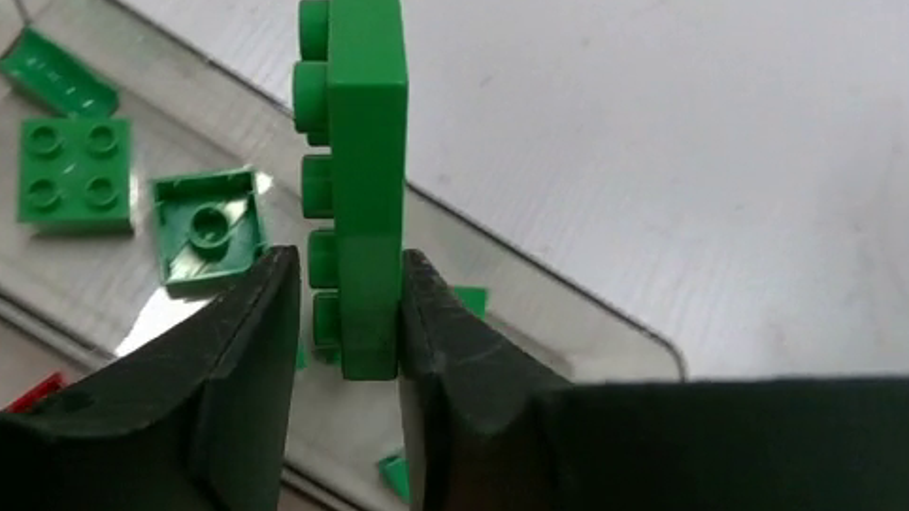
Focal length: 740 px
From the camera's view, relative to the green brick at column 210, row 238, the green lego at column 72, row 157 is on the left.
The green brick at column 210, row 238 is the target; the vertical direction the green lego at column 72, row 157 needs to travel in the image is down.
